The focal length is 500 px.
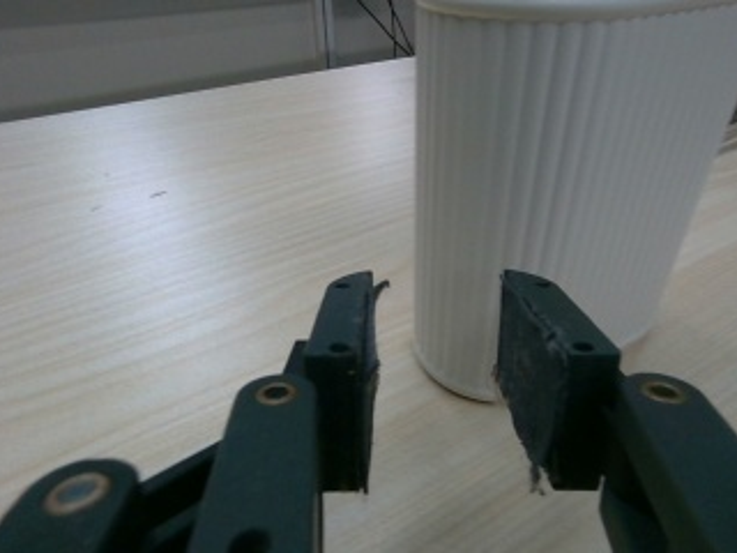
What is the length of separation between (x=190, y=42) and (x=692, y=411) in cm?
159.3

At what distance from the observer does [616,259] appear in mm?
136

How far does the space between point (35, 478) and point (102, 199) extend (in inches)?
7.08

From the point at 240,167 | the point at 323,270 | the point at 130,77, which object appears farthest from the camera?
the point at 130,77

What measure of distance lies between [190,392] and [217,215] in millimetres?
123

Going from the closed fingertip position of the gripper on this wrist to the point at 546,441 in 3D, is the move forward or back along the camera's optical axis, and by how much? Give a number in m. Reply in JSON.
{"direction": "back", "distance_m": 0.034}

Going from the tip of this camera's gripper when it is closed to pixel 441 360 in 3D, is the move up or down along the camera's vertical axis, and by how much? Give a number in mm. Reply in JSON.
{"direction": "down", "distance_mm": 20}

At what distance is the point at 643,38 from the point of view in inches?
4.04

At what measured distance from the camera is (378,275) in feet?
0.728

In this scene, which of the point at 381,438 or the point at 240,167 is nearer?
the point at 381,438

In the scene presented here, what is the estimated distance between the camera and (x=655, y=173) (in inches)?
4.96

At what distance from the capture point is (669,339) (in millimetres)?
183

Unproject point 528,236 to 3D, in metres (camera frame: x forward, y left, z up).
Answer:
(0.131, -0.043, 0.011)

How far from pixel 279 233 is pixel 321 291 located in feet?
0.175

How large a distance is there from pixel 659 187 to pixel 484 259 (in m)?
0.050

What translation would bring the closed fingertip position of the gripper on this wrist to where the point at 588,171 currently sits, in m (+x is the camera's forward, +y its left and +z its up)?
(0.007, -0.038, 0.033)

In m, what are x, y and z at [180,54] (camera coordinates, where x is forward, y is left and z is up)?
(1.410, 0.517, 0.615)

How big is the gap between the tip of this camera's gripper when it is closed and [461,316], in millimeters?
41

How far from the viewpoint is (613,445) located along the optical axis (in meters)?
0.069

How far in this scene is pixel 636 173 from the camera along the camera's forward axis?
0.124m

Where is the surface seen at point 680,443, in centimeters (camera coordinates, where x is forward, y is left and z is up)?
(5.6, -3.7, -2.0)

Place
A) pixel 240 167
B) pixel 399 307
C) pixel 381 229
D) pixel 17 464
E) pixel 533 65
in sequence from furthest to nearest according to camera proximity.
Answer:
pixel 240 167, pixel 381 229, pixel 399 307, pixel 17 464, pixel 533 65

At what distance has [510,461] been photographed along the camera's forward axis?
14.5 cm

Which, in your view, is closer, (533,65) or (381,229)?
(533,65)

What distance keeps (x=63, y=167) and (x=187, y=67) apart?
1266mm

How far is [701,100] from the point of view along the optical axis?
118 millimetres

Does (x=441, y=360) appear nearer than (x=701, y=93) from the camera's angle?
No
